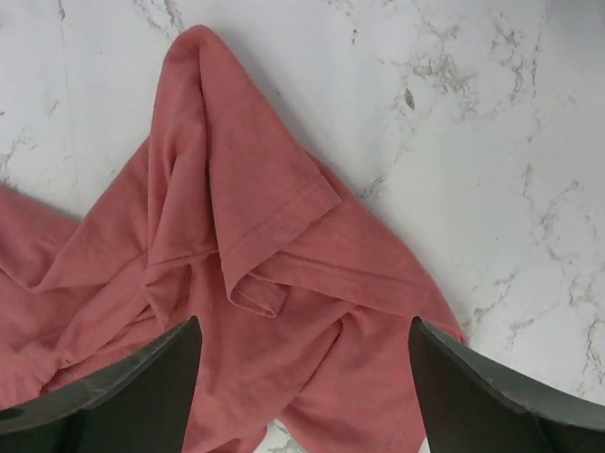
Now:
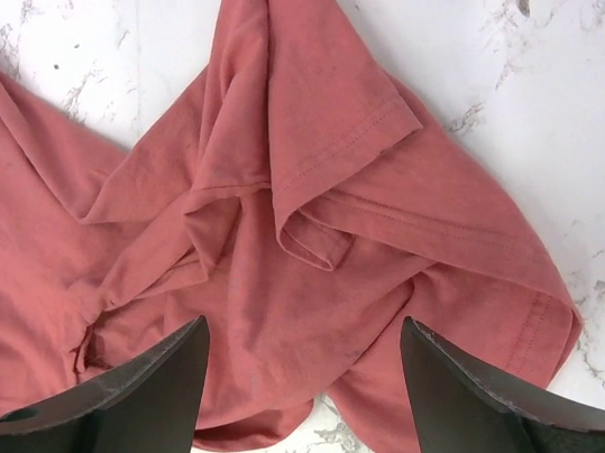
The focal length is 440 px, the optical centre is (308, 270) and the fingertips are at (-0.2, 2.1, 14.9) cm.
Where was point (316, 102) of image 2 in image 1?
[253, 182]
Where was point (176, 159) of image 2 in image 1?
[125, 229]
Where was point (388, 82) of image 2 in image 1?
[312, 163]
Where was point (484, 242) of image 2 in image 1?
[394, 288]
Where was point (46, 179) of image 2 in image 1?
out of view
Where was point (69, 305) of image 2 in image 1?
[20, 368]
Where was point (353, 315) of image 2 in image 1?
[295, 353]
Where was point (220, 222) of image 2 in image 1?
[173, 284]
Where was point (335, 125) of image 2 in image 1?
[270, 201]
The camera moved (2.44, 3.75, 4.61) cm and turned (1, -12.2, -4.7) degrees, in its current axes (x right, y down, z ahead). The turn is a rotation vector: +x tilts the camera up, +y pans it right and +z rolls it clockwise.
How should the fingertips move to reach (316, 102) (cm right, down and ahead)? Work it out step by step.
In image 1: (253, 182)
Lens distortion: small
Without the rotation = (253, 182) rotated by (-1, 12.2, 4.7) degrees = (354, 190)
Parallax in y = 190 - 102 = 88 px
Pixels from centre = 190 - 270 = -80 px
Depth = (focal length * move down - pixels from centre * move ahead) / parallax = (440 * 3.75 - (-80) * 4.61) / 88 = (1650 - (-368.8)) / 88 = 2018.8 / 88 = 22.9 cm
Right of the camera = (x - centre x) * depth / focal length = (316 - 308) * 22.9 / 440 = 0.4 cm
Down from the camera = (y - centre y) * depth / focal length = (102 - 270) * 22.9 / 440 = -8.7 cm
From the fingertips = (right, down, depth) - fingertips = (0.4, -8.7, 22.9) - (-0.2, 2.1, 14.9) = (0.6, -10.8, 8.0) cm
Between the fingers? no
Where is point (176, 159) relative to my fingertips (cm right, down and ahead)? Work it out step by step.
In image 1: (125, 229)
Lens distortion: small
Without the rotation = (125, 229) rotated by (-1, 12.2, 4.7) degrees = (231, 229)
Parallax in y = 229 - 159 = 70 px
Pixels from centre = 229 - 270 = -41 px
Depth = (focal length * move down - pixels from centre * move ahead) / parallax = (440 * 3.75 - (-41) * 4.61) / 70 = (1650 - (-189.01)) / 70 = 1839.01 / 70 = 26.3 cm
Right of the camera = (x - centre x) * depth / focal length = (176 - 308) * 26.3 / 440 = -7.9 cm
Down from the camera = (y - centre y) * depth / focal length = (159 - 270) * 26.3 / 440 = -6.6 cm
From the fingertips = (right, down, depth) - fingertips = (-7.9, -6.6, 26.3) - (-0.2, 2.1, 14.9) = (-7.7, -8.7, 11.4) cm
Between the fingers? no
